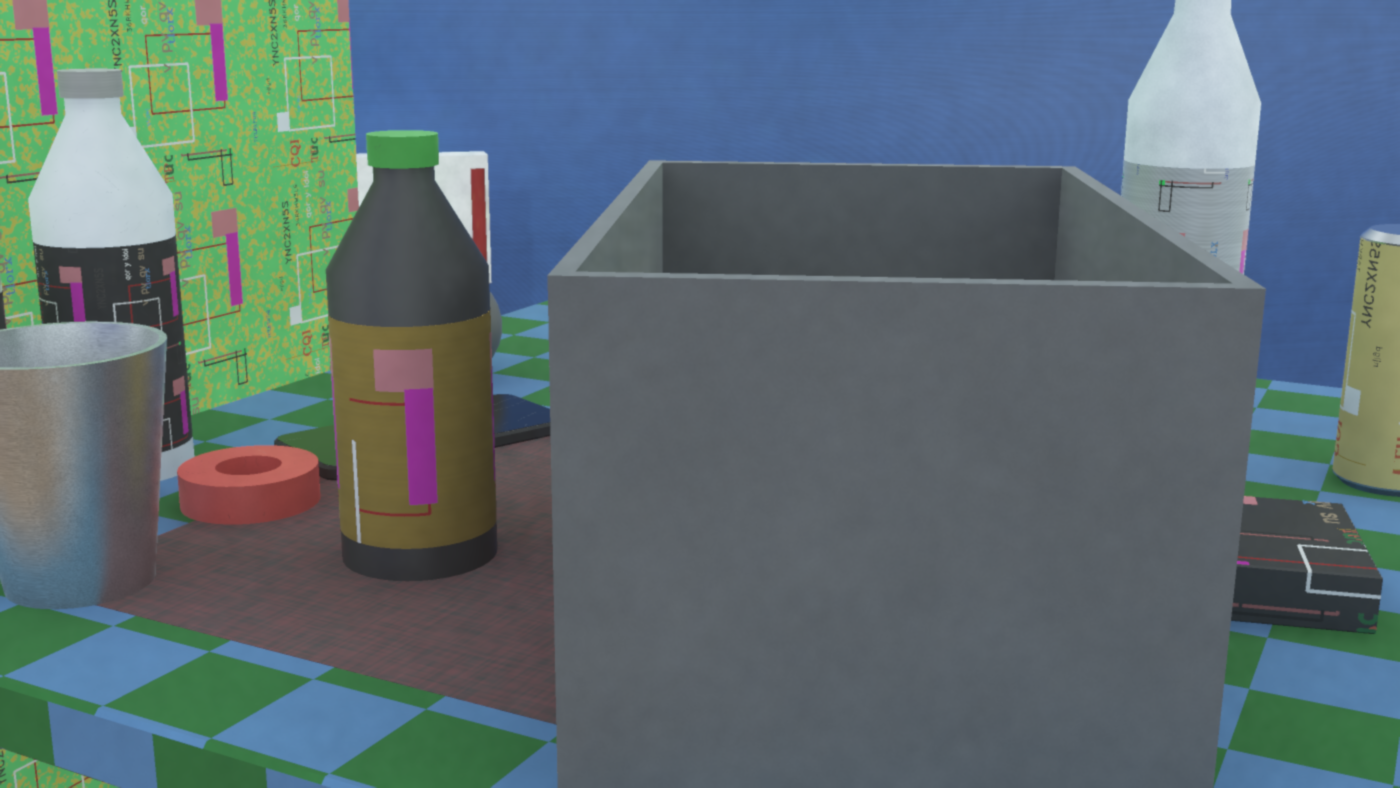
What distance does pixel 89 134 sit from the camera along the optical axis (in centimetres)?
74.4

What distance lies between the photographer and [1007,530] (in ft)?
1.441

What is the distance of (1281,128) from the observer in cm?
370.6

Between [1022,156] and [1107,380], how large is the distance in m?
3.249

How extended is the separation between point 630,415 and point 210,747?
0.200m

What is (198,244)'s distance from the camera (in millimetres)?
1175

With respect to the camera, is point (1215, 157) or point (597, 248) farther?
point (1215, 157)

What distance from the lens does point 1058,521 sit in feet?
1.435

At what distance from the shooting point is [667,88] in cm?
331.8

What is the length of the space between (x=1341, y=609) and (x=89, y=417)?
0.507 m

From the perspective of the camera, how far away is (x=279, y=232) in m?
1.254

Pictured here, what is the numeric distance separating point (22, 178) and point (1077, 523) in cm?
84.0

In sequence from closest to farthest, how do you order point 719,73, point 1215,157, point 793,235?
point 793,235, point 1215,157, point 719,73

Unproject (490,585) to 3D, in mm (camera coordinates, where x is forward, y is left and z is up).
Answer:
(650, 90, -83)

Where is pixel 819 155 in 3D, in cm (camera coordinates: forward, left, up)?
(344.1, -27.3, 54.4)

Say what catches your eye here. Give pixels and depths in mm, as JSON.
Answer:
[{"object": "bottle", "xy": [411, 375], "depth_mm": 630}]

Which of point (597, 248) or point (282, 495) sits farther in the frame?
point (282, 495)

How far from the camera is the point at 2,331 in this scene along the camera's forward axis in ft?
2.122
